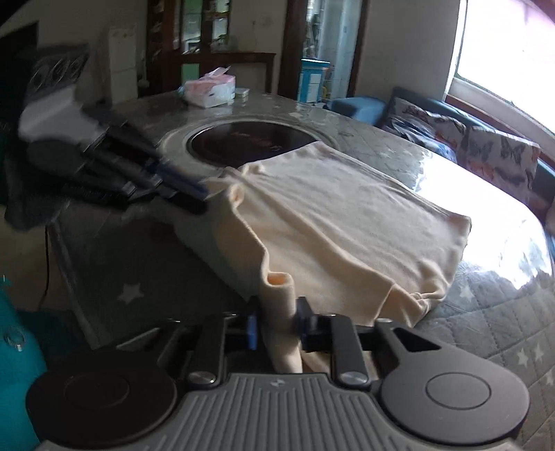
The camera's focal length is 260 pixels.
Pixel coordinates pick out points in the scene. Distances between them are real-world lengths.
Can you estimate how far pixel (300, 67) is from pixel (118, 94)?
3.18 meters.
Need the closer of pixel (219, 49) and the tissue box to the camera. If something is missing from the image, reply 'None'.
The tissue box.
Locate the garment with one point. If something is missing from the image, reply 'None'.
(333, 215)
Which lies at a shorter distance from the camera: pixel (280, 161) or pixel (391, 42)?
Pixel (280, 161).
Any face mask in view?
No.
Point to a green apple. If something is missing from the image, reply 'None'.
None
